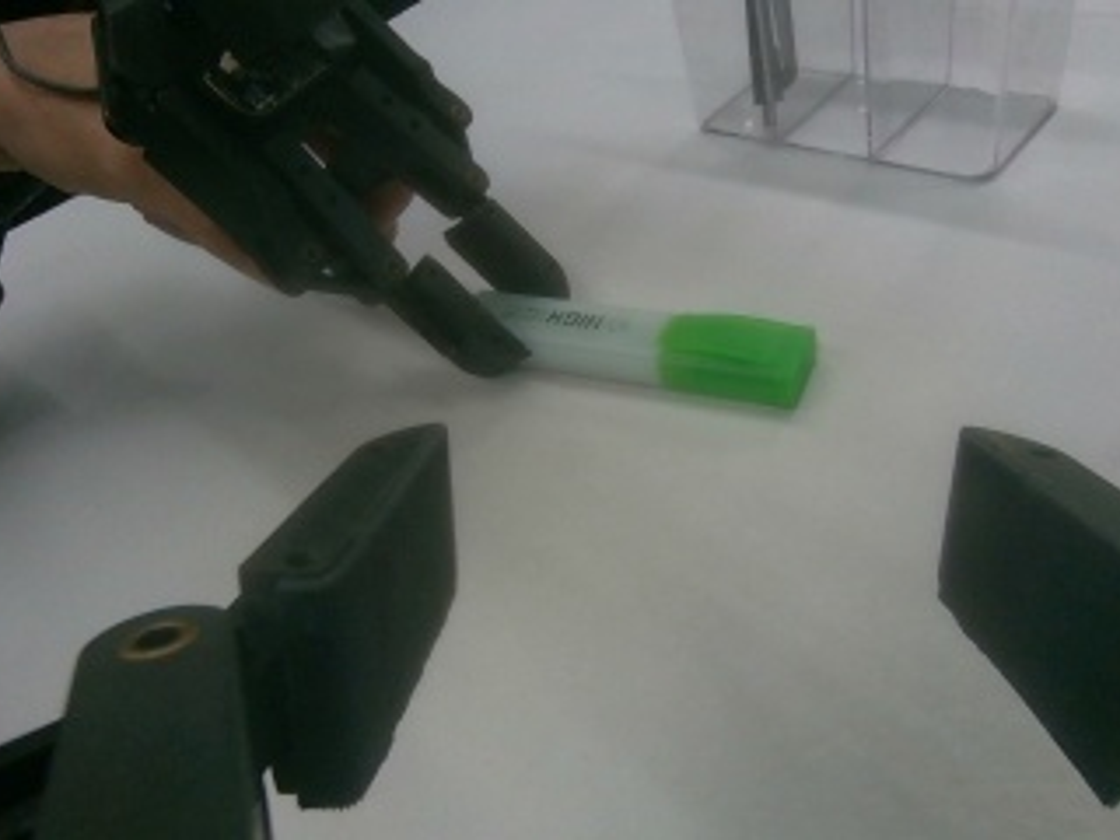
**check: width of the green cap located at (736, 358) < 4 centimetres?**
Yep

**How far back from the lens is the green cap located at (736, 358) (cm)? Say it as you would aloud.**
Twenty-one centimetres

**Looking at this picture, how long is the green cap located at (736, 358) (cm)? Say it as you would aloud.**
Four centimetres

